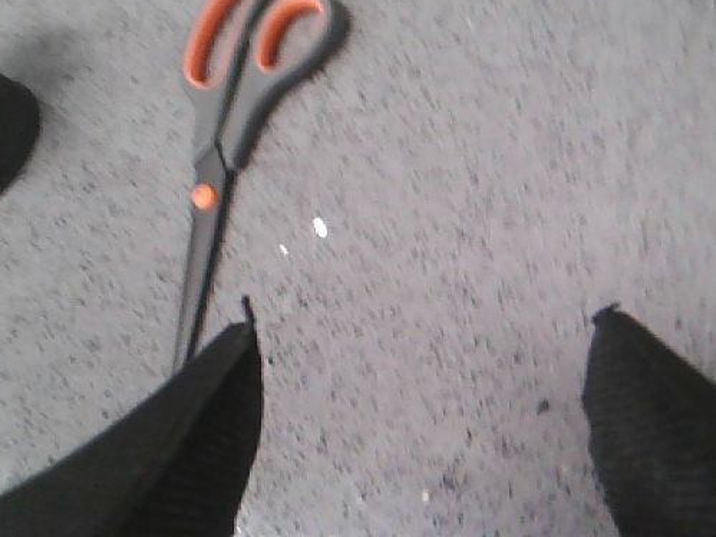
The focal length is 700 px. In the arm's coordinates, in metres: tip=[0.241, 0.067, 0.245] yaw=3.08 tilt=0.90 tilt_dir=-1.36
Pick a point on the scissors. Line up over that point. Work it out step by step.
Scissors: pixel (238, 78)
Spot straight below the gripper: (573, 458)
Offset right in the image ≈ -0.132 m
Offset up in the image ≈ 0.174 m
Image right, in the arm's axes = (cos(yaw), sin(yaw)) = (cos(3.08), sin(3.08)) = (-0.998, 0.062)
Image up, in the arm's axes = (-sin(yaw), cos(yaw)) = (-0.062, -0.998)
Move = offset right × image right + offset up × image up = -0.132 × (-0.998, 0.062) + 0.174 × (-0.062, -0.998) = (0.121, -0.182) m
Goal = tip + move = (0.241, 0.067) + (0.121, -0.182) = (0.362, -0.115) m
Distance to move = √(0.121² + (-0.182)²) = 0.219 m
Already lined up (within 0.02 m)? 0.219 ≥ 0.02, so no
